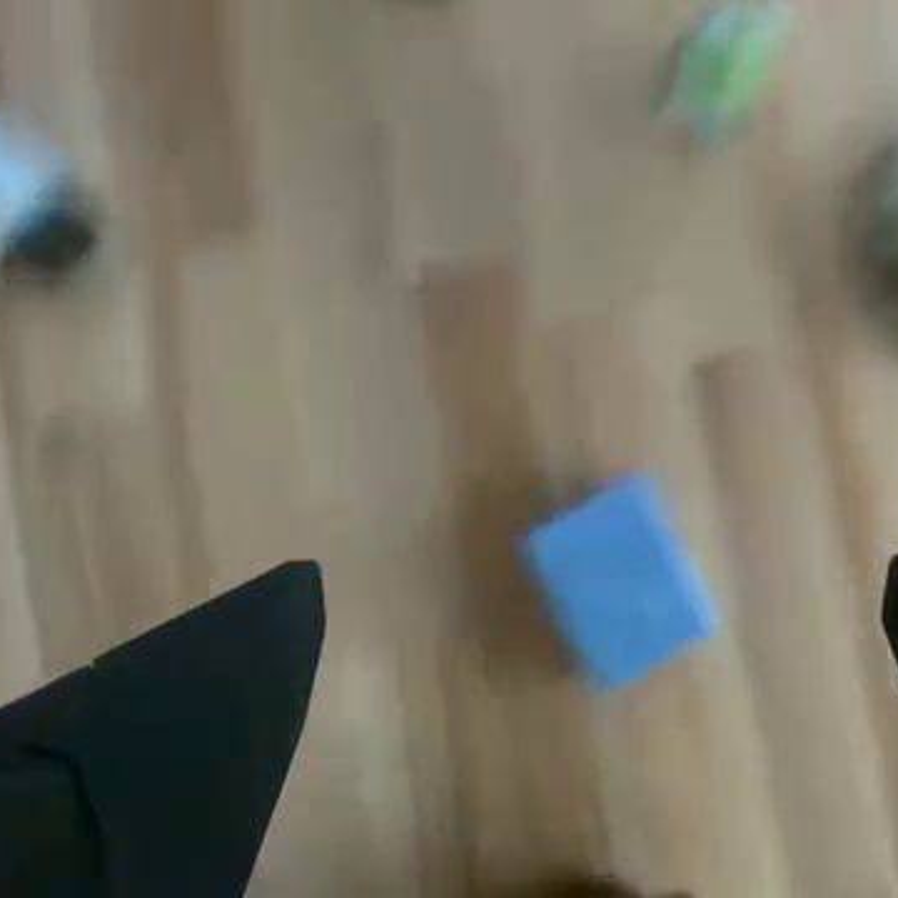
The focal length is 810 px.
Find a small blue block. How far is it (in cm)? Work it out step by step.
Location: (614, 569)
Endpoints: (581, 504), (660, 663)
Apparent span = √((660 − 581)² + (663 − 504)²) = 178 px
True span ≈ 5.5 cm
Depth = focal length × true span / apparent span = 810 × 5.5 / 178 = 25.0 cm
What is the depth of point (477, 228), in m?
0.28
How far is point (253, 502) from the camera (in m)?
0.26
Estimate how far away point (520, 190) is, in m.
0.28
